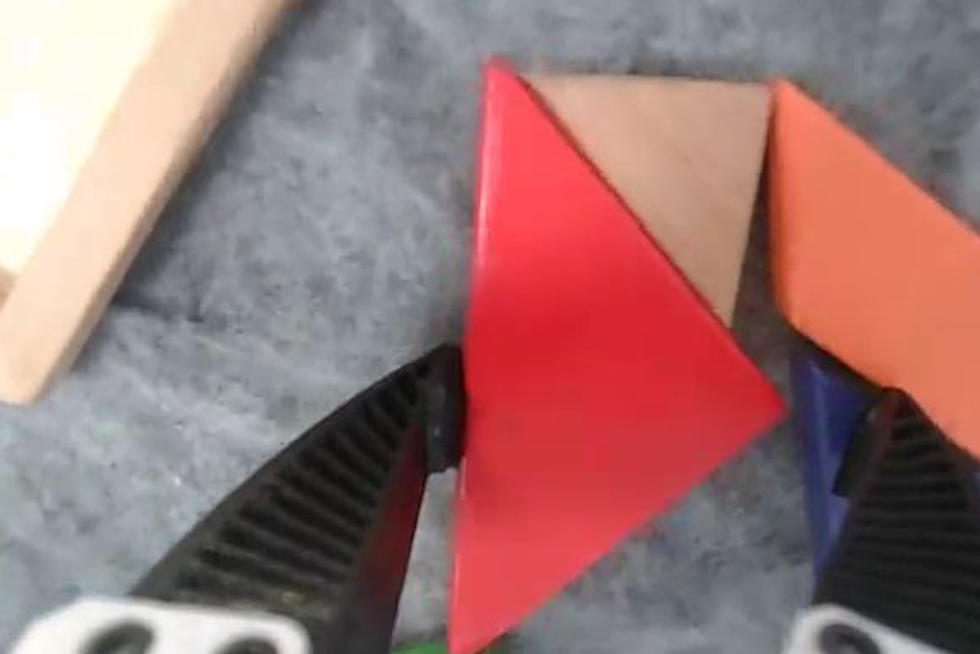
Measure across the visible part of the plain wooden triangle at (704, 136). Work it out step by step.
Actual size ~ 2.3 cm
Edges: (626, 200), (766, 87)
Apparent size = sqrt((766 - 626)**2 + (200 - 87)**2) = 180 px
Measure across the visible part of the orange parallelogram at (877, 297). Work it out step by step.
Actual size ~ 2.5 cm
Edges: (832, 354), (947, 211)
Apparent size = sqrt((947 - 832)**2 + (354 - 211)**2) = 184 px
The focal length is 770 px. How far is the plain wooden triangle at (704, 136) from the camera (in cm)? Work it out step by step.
Distance from the camera = focal length * actual size / apparent size = 770 * 2.3 / 180 = 9.8 cm
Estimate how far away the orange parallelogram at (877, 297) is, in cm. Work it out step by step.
Distance from the camera = focal length * actual size / apparent size = 770 * 2.5 / 184 = 10.5 cm
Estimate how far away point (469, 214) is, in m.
0.111
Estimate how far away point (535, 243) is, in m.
0.102
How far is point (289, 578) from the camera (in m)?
0.081
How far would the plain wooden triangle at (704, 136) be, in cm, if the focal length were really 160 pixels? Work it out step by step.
Distance from the camera = focal length * actual size / apparent size = 160 * 2.3 / 180 = 2.0 cm
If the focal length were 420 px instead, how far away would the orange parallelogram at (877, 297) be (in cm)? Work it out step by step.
Distance from the camera = focal length * actual size / apparent size = 420 * 2.5 / 184 = 5.7 cm
